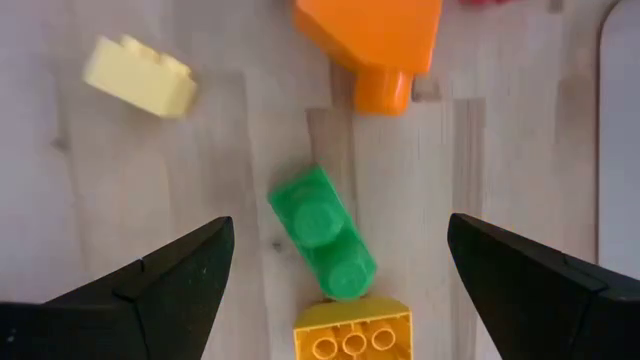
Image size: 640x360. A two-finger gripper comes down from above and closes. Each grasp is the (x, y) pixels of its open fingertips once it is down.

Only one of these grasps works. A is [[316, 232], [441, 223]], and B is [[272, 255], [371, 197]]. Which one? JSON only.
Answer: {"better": "B", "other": "finger_hits_object"}

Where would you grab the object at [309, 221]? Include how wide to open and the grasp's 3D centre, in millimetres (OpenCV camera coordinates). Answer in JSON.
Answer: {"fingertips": [[281, 252], [363, 199]], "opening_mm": 52, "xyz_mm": [2, 26, 172]}

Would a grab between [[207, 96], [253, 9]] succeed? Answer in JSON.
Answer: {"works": false, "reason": "finger_hits_object"}

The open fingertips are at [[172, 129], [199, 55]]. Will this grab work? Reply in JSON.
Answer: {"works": true}

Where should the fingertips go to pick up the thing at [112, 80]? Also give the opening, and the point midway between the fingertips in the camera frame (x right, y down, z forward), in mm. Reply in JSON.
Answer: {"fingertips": [[138, 124], [176, 34]], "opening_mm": 46, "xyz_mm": [-76, -46, 152]}

